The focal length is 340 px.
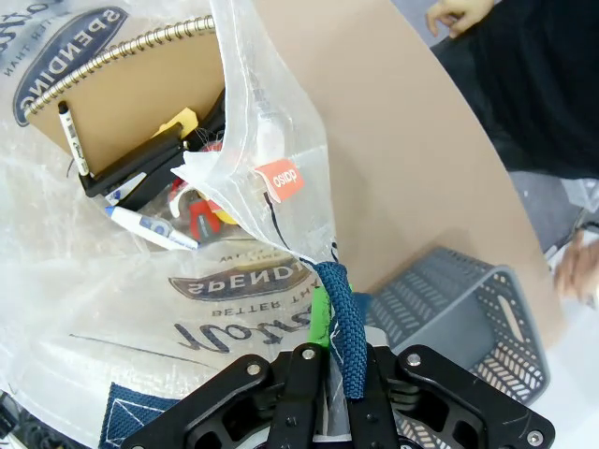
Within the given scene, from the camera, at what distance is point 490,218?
0.399 m

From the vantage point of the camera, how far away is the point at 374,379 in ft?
0.296

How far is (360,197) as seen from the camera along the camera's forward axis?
379mm

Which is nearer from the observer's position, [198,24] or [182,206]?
[198,24]

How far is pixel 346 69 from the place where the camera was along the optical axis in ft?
1.146

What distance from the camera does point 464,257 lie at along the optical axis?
331 millimetres

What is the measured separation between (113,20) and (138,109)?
0.090m

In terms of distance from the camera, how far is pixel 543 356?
12.08 inches

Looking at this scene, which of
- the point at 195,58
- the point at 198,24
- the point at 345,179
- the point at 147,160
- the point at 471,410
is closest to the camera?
the point at 471,410

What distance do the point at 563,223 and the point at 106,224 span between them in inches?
78.78

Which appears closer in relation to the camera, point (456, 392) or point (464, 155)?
point (456, 392)

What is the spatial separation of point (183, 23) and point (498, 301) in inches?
16.87

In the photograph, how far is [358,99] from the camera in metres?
0.357

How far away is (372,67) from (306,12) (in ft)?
0.328

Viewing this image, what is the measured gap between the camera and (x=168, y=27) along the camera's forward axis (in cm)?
20.9

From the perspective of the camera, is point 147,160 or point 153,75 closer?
point 153,75

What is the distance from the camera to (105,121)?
0.266 metres

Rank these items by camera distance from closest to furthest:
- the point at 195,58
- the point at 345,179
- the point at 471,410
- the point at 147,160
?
the point at 471,410
the point at 195,58
the point at 147,160
the point at 345,179

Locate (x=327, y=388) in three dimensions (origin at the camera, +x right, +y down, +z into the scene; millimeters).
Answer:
(8, 48, 95)

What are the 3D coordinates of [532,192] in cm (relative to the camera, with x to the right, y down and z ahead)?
(115.1, -19.6, 139.8)

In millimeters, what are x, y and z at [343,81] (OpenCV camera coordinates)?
(48, -168, 352)

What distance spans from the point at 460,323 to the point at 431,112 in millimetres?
283
